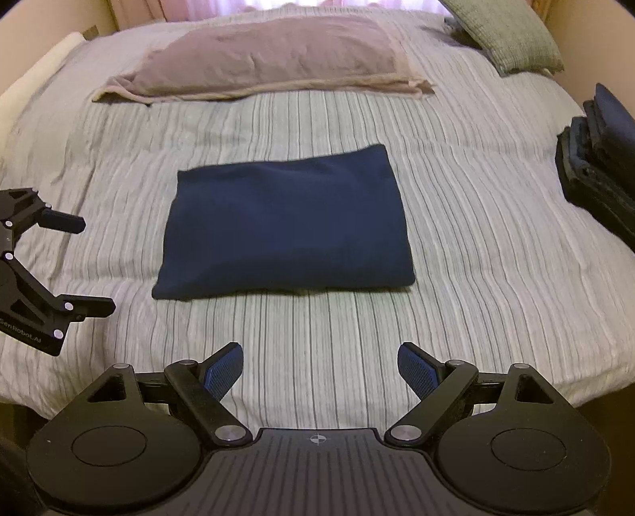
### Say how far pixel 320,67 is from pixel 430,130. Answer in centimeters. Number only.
27.3

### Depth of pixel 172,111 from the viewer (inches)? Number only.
20.7

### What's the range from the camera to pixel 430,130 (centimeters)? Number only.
49.1

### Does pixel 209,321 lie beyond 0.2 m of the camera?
Yes.

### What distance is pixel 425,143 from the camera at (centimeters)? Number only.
47.8

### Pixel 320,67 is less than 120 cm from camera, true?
Yes.

